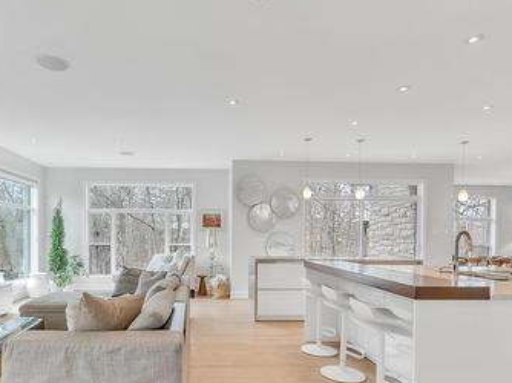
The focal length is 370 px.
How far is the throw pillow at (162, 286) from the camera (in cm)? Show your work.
Edge pixels: (146, 293), (180, 281)
True span ≈ 31.6 cm
Apparent span = √((180 - 146)² + (293 - 281)²) = 36 px
Distance from the camera = focal length × true span / apparent span = 370 × 31.6 / 36 = 324.8 cm
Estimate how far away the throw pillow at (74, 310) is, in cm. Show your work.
Edge pixels: (76, 296), (73, 331)
True span ≈ 21.3 cm
Apparent span = √((76 - 73)² + (331 - 296)²) = 35 px
Distance from the camera = focal length × true span / apparent span = 370 × 21.3 / 35 = 225.2 cm
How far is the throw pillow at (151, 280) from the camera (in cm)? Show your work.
Edge pixels: (134, 293), (160, 271)
True span ≈ 37.1 cm
Apparent span = √((160 - 134)² + (293 - 271)²) = 34 px
Distance from the camera = focal length × true span / apparent span = 370 × 37.1 / 34 = 403.7 cm
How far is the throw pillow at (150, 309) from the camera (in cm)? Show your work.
Edge pixels: (128, 330), (175, 291)
True span ≈ 38.5 cm
Apparent span = √((175 - 128)² + (330 - 291)²) = 61 px
Distance from the camera = focal length × true span / apparent span = 370 × 38.5 / 61 = 233.5 cm
